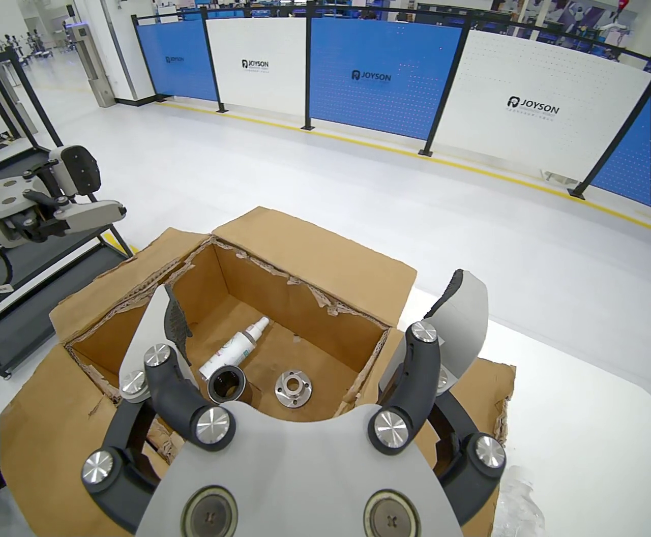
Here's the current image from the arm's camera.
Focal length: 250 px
1. depth of the surface at column 151, row 283
[m] A rough figure will do.
0.3
2. Tell me if the surface at column 464, row 179 is farther away than the spray bottle at column 234, row 349. (yes/no)
yes
3. How far is the surface at column 347, row 43 from where the picture was taken? [m] A rough figure will do.
2.3
4. Which of the two, the surface at column 264, row 209 or the surface at column 172, row 101, is further from the camera?
surface at column 172, row 101
5. If I'm looking through this camera, how far away is the surface at column 239, row 19? [m] A rough figure will do.
2.5
6. what's the real distance the surface at column 239, row 19 to the spray bottle at column 234, row 349
[m] A rough figure will do.
3.6
